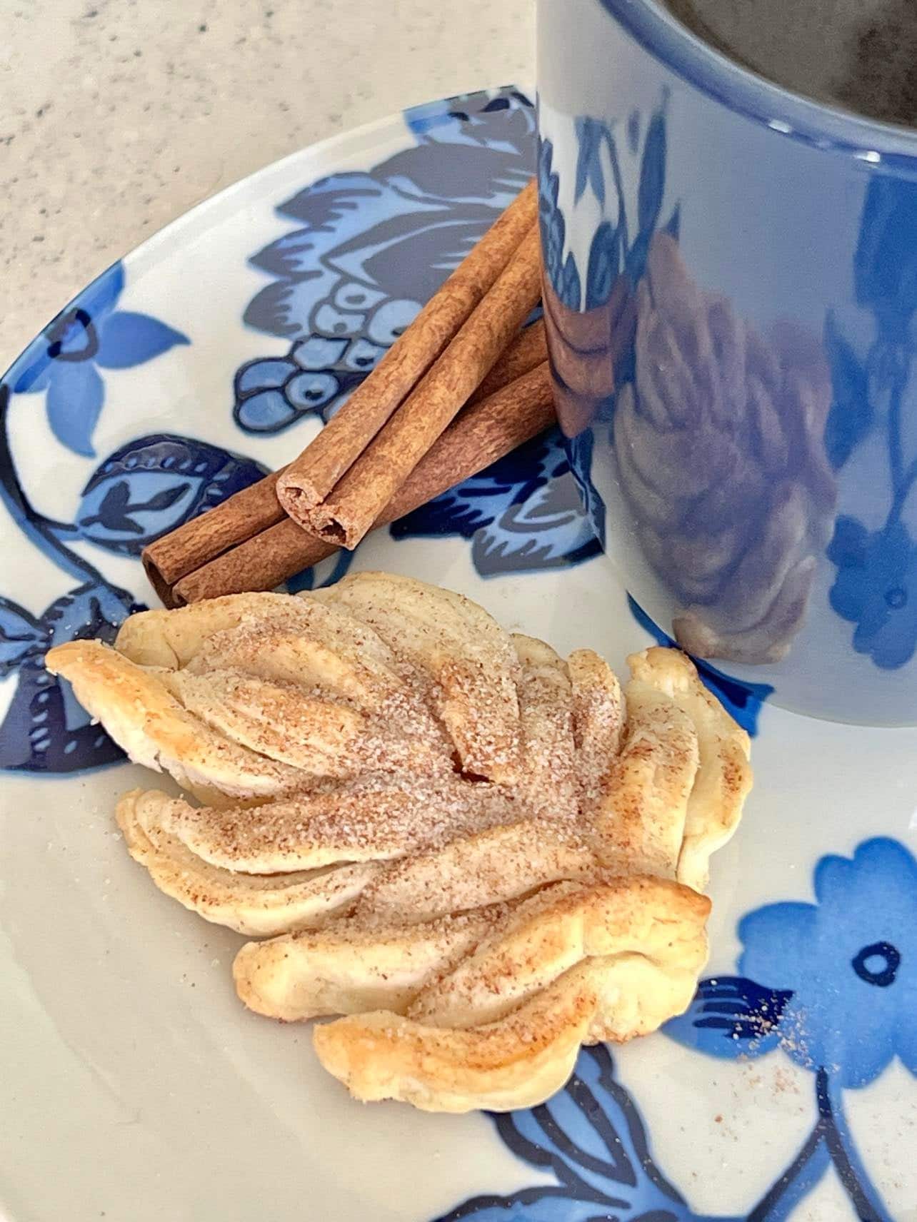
For this image, determine the depth of the cinnamon stick located at (264, 492).
About 30.5 centimetres.
which is nearer, the spot at (719, 212) or the puff pastry cookie located at (423, 827)
The spot at (719, 212) sits closer.
What's the depth to the spot at (393, 383)?
I'd estimate 31.0 centimetres.
How far off is the spot at (144, 291) from whoever took this picture?
Looks like 32.6 centimetres.
Work out how far the spot at (481, 499) is from the camera's viewpoint.
I'd estimate 31.2 centimetres.
